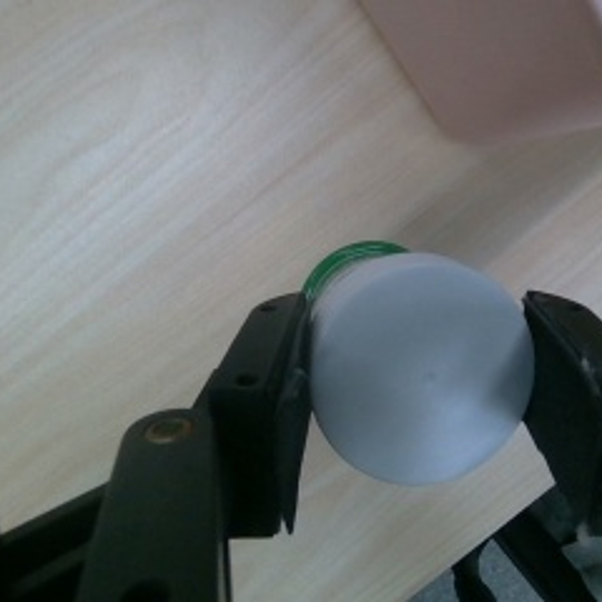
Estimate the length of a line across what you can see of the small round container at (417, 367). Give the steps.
True size ≈ 4.0 cm
Edges: (415, 251), (427, 482)
Size in pixels = √((427 − 415)² + (482 − 251)²) = 231 px
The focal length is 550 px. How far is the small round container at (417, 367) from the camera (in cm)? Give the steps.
Depth = focal length × true size ÷ size in pixels = 550 × 4.0 ÷ 231 = 9.5 cm
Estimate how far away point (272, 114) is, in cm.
20.9
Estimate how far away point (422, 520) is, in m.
0.259
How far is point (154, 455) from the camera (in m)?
0.065
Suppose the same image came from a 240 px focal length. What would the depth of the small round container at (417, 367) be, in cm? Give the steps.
Depth = focal length × true size ÷ size in pixels = 240 × 4.0 ÷ 231 = 4.2 cm
